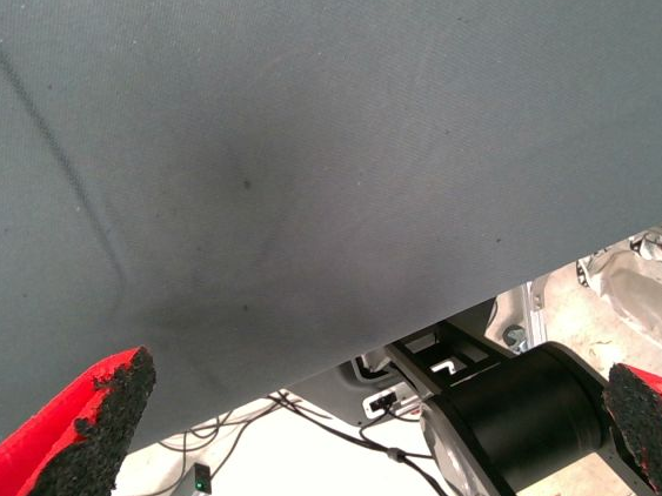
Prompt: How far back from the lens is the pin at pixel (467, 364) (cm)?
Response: I can't see the pin here.

Prompt: Give a pixel on a dark mat, and its distance along the optical axis in cm.
Response: (308, 154), 15.3 cm

Prompt: Estimate how far from the lens the spot at (629, 128) is. Report lengths in cm.
Response: 18.6 cm.

